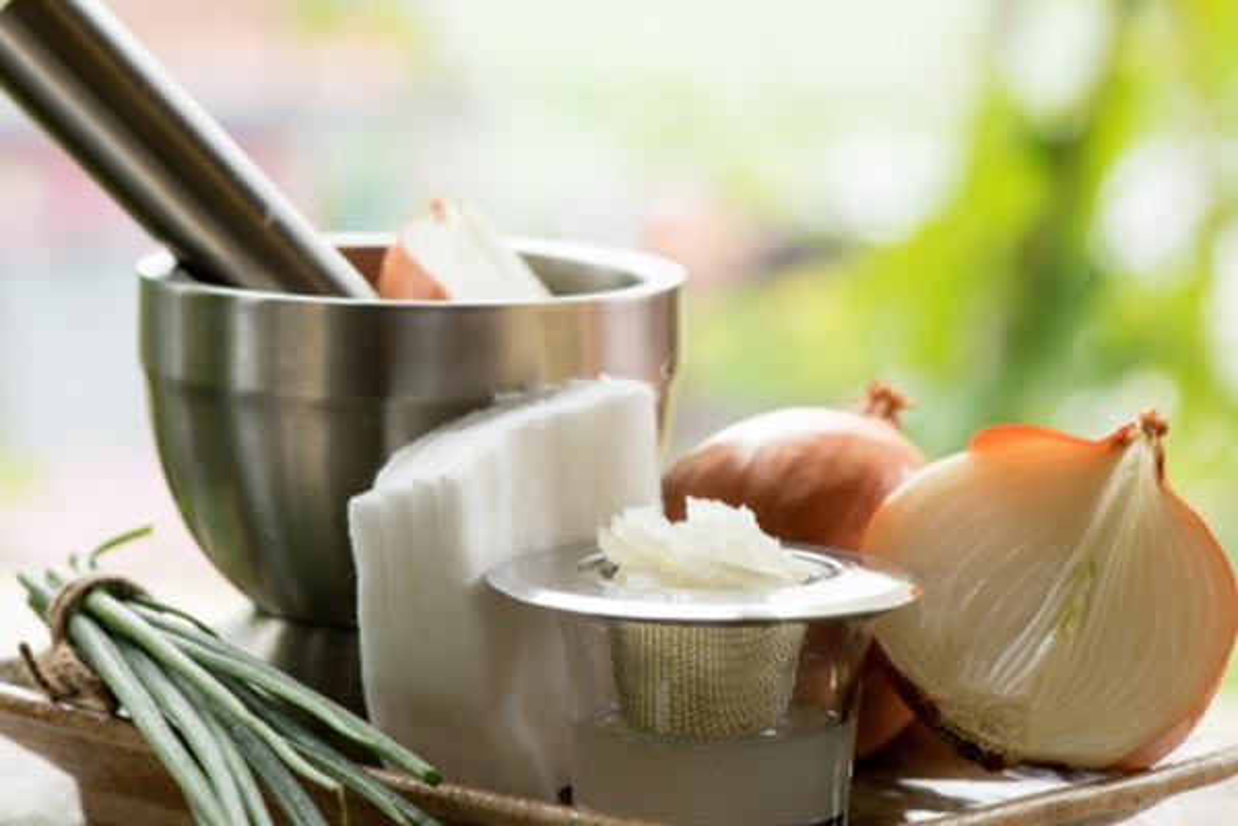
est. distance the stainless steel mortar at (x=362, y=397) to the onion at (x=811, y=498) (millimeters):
101
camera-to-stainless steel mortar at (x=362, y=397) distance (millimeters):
624
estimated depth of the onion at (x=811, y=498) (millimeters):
655
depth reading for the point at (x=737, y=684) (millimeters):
570
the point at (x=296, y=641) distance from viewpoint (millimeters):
663
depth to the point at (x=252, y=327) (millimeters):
628
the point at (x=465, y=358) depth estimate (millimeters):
624
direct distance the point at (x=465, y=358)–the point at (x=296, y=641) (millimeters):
81
